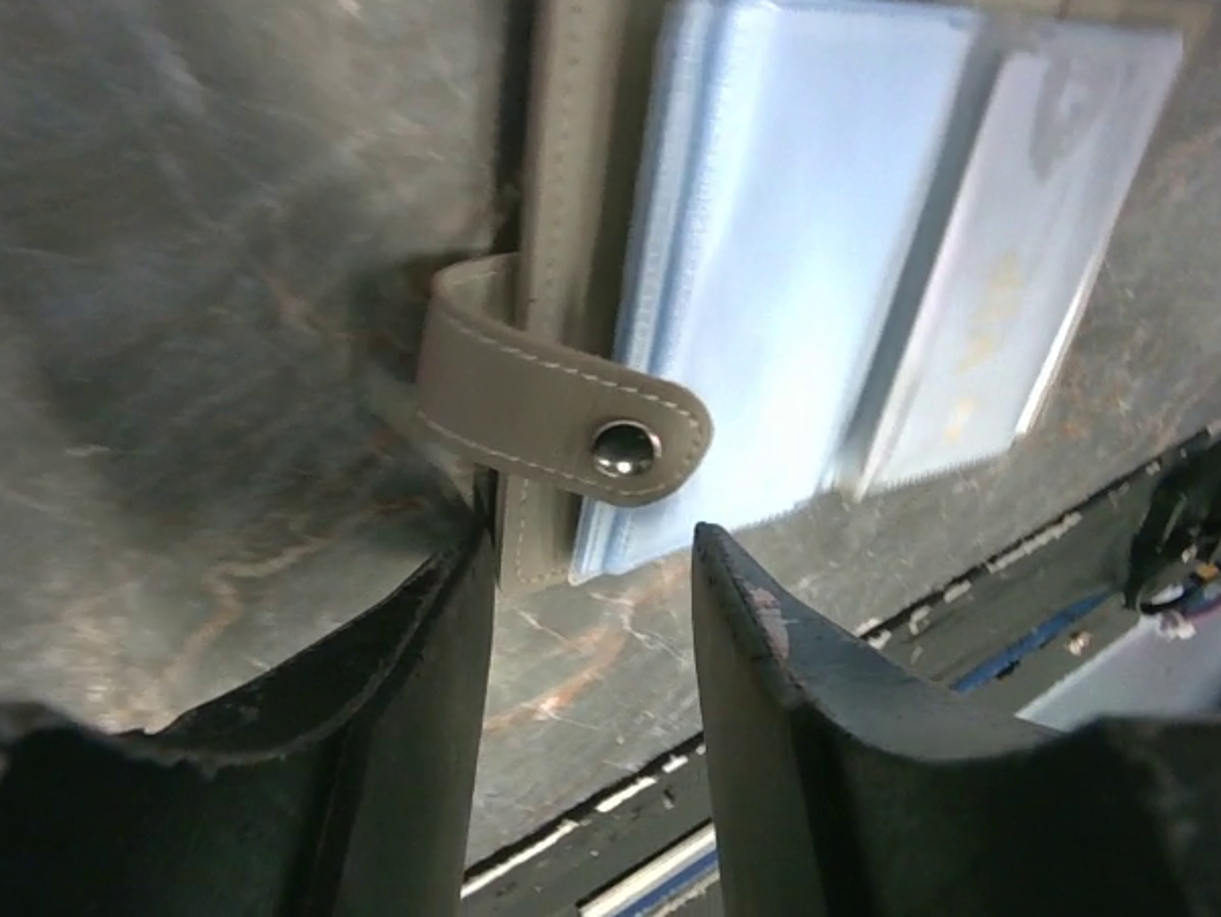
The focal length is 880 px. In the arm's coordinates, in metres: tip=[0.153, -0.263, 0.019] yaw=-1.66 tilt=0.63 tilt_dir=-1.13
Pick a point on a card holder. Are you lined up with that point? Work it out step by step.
Card holder: pixel (589, 197)
Spot straight below the gripper: (579, 532)
Error right in the picture ≈ 0.003 m
Error up in the picture ≈ 0.058 m
Picture right, in the arm's axes = (cos(yaw), sin(yaw)) = (cos(-1.66), sin(-1.66)) = (-0.089, -0.996)
Picture up, in the arm's axes = (-sin(yaw), cos(yaw)) = (0.996, -0.089)
Move = error right × picture right + error up × picture up = 0.003 × (-0.089, -0.996) + 0.058 × (0.996, -0.089) = (0.058, -0.008) m
New position = tip + move = (0.153, -0.263) + (0.058, -0.008) = (0.211, -0.271) m
Distance to move = √(0.058² + (-0.008)²) = 0.059 m
Lined up (within 0.02 m)? 0.059 ≥ 0.02, so no
